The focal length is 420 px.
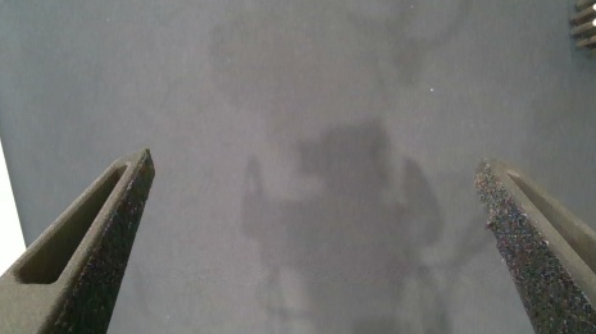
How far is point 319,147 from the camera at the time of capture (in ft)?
0.939

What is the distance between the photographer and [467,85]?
0.272m

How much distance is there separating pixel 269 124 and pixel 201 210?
0.262 ft

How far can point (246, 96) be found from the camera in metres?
0.287

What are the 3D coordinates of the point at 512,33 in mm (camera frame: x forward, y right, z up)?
(266, 133, 83)

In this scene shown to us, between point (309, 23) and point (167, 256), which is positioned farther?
point (167, 256)

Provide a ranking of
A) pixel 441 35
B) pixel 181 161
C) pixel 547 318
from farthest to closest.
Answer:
pixel 181 161 → pixel 441 35 → pixel 547 318

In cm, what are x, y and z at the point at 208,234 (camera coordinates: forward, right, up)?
(30.1, -6.6, -5.0)

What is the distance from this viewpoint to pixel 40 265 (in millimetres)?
79

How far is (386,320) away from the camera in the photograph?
29.4 centimetres

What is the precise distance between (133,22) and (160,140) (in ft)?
0.277

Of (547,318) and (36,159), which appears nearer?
(547,318)

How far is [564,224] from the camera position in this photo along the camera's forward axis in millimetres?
98

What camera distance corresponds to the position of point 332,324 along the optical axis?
299 millimetres

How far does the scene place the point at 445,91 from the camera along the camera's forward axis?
0.274 m

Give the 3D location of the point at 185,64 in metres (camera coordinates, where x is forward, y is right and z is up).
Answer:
(0.289, -0.079, 0.072)

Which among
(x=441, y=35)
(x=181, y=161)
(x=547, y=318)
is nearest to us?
(x=547, y=318)

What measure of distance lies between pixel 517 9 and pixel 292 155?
0.548ft

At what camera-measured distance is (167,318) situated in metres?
0.312

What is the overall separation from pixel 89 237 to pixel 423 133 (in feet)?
0.766

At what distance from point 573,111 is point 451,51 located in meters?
0.084

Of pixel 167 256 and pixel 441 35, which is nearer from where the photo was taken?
pixel 441 35

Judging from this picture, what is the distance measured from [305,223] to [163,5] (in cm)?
18.1
